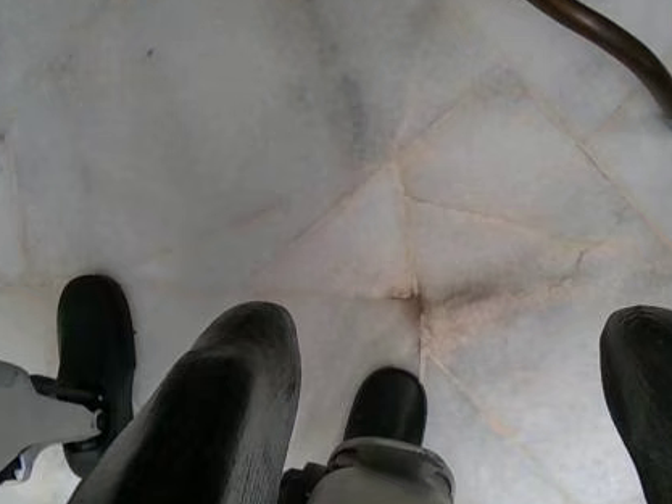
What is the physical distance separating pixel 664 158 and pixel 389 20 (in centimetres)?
29.7

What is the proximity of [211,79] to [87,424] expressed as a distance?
1.135 ft

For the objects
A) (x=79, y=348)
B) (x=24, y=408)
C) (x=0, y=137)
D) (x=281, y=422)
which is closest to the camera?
(x=281, y=422)

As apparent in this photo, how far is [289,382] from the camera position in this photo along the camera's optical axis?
0.304ft

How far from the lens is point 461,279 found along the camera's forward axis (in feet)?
2.032

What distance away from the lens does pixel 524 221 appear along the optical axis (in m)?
0.619

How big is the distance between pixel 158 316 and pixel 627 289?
0.454 m

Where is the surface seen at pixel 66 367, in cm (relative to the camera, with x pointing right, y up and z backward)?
(-24.9, -10.8, -60.0)

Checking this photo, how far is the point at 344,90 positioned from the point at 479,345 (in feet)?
0.918

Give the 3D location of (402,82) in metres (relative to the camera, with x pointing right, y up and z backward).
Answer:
(0.065, 0.164, -0.638)

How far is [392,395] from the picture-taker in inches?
23.24

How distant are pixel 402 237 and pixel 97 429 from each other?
1.077ft

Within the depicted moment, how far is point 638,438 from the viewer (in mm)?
86

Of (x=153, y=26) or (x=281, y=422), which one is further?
(x=153, y=26)

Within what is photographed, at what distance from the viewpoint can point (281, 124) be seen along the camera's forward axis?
2.117 feet

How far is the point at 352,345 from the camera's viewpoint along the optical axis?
623 millimetres

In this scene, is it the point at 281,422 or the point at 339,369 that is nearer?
the point at 281,422

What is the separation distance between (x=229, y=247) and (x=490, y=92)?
0.968ft

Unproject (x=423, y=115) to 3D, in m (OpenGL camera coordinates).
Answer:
(0.085, 0.132, -0.634)

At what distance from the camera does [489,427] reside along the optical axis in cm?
60.7

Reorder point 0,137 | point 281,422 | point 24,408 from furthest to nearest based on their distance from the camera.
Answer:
point 0,137 → point 24,408 → point 281,422

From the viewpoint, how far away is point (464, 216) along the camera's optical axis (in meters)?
0.623

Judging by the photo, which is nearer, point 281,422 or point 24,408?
point 281,422
